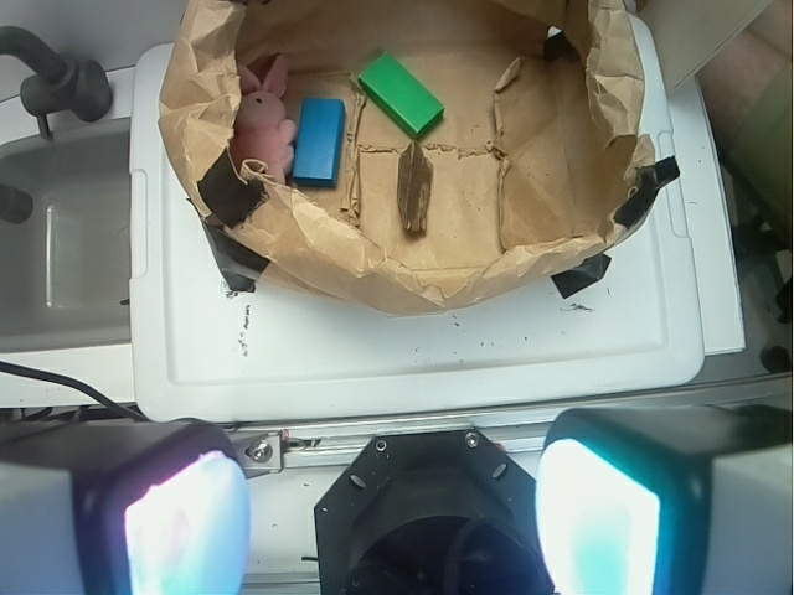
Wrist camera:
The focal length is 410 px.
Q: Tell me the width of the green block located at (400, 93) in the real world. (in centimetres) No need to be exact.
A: ~3 cm
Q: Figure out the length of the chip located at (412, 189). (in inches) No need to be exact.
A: ~3 in
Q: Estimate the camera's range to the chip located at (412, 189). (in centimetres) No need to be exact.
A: ~29 cm
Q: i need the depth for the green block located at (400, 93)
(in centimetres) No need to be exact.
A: ~29 cm
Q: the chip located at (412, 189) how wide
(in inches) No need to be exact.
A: ~1 in
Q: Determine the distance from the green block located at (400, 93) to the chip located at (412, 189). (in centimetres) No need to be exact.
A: ~7 cm
